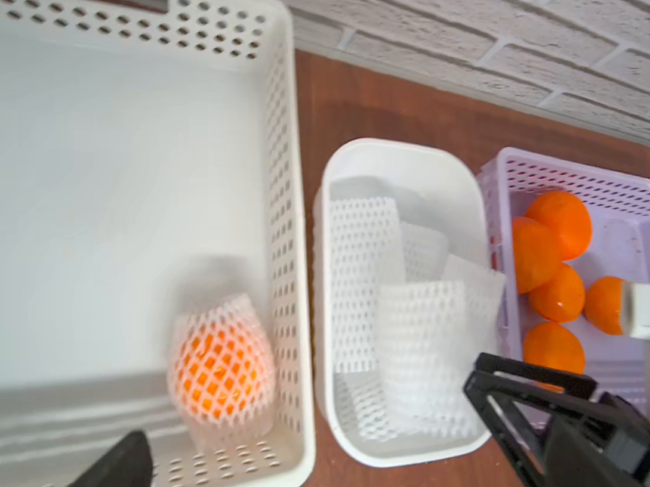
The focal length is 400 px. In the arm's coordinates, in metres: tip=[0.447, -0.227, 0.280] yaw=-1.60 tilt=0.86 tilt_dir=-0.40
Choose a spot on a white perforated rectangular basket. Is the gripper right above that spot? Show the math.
White perforated rectangular basket: pixel (52, 182)
Going straight down, the gripper lands at: (233, 383)
Error right in the picture ≈ -0.143 m
Error up in the picture ≈ 0.137 m
Picture right, in the arm's axes = (cos(yaw), sin(yaw)) = (cos(-1.60), sin(-1.60)) = (-0.029, -1.000)
Picture up, in the arm's axes = (-sin(yaw), cos(yaw)) = (1.000, -0.029)
Move = error right × picture right + error up × picture up = -0.143 × (-0.029, -1.000) + 0.137 × (1.000, -0.029) = (0.141, 0.139) m
Target = tip + move = (0.447, -0.227) + (0.141, 0.139) = (0.588, -0.088) m
Length of the move = √(0.141² + 0.139²) = 0.198 m
Lined up (within 0.02 m)? 0.198 ≥ 0.02, so no
